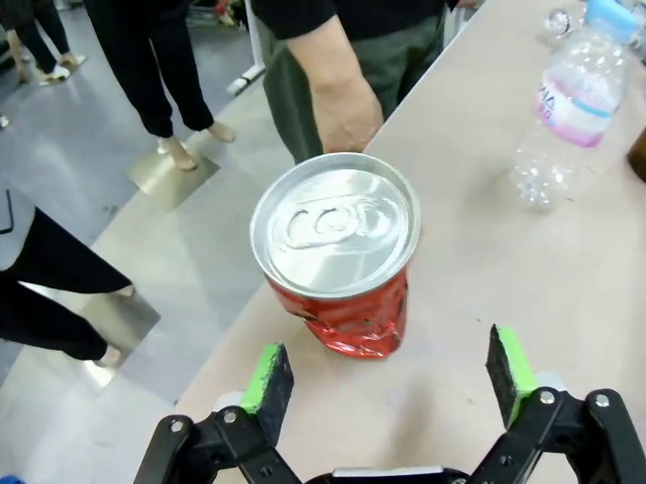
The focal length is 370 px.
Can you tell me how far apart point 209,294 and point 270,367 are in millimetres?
1103

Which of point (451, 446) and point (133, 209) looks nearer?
point (451, 446)

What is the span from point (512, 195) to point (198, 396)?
0.875 feet

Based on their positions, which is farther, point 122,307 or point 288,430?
point 122,307

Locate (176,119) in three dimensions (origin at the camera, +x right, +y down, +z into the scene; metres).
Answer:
(-0.704, -0.612, 1.578)

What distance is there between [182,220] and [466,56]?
1.19 meters

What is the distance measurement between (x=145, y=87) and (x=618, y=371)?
1.35 metres

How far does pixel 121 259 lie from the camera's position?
48.50 inches

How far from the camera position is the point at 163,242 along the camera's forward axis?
126.4 cm

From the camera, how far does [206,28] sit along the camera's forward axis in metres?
2.12

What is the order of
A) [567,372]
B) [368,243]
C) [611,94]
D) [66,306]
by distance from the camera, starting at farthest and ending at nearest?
[66,306]
[567,372]
[611,94]
[368,243]

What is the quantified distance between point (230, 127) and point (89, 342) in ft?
3.42

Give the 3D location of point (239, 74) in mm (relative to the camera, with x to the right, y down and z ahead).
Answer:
(-457, -946, 1805)

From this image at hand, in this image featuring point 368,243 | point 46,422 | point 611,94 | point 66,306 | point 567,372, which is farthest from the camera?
point 66,306

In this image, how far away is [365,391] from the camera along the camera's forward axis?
196 mm

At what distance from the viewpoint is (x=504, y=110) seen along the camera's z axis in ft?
1.03

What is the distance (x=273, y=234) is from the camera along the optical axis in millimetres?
110

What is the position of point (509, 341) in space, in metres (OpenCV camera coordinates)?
(0.066, 0.033, 0.116)

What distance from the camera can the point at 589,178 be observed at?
272 mm

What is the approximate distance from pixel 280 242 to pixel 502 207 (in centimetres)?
21.3

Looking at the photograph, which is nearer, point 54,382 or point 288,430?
point 288,430

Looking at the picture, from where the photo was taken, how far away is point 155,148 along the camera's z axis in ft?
4.99

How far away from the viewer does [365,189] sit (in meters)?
0.11
